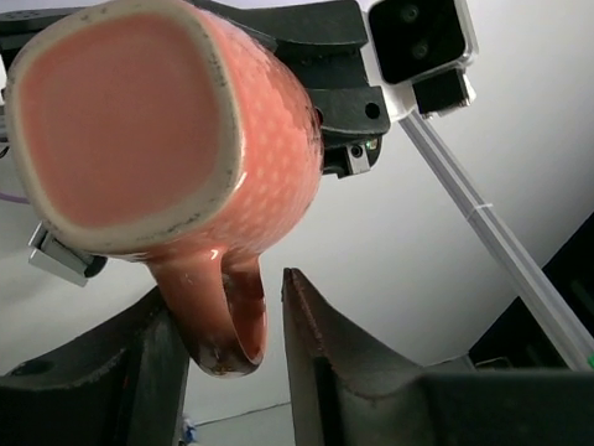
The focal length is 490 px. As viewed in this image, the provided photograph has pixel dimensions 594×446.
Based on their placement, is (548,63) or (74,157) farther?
(548,63)

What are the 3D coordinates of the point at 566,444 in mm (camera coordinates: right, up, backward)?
(17, -14, -32)

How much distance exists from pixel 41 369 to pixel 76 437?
17 millimetres

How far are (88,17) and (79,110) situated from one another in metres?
0.017

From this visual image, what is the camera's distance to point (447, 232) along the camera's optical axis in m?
1.661

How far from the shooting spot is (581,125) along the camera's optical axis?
143.2 centimetres

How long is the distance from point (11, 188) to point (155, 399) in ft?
3.095

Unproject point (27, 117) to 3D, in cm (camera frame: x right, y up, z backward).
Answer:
(-5.0, 2.0, -8.5)

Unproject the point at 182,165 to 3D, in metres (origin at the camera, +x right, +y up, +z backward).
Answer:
(-0.020, 0.010, -0.084)

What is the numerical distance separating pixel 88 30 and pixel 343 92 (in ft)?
0.429

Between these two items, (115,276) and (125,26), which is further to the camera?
(115,276)

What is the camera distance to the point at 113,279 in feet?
4.059

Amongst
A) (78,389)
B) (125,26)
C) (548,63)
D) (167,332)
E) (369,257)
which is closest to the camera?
(78,389)

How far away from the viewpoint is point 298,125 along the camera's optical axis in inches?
4.43

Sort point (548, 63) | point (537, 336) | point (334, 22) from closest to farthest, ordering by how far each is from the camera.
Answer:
point (334, 22)
point (548, 63)
point (537, 336)

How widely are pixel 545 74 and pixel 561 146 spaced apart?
0.341 metres

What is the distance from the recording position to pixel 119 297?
1.305 metres

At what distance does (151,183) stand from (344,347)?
0.146 feet

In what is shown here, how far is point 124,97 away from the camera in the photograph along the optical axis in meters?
0.084

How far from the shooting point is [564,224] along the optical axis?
6.146 feet

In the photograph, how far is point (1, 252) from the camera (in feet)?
3.364

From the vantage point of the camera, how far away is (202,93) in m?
0.083

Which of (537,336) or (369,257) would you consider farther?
(537,336)
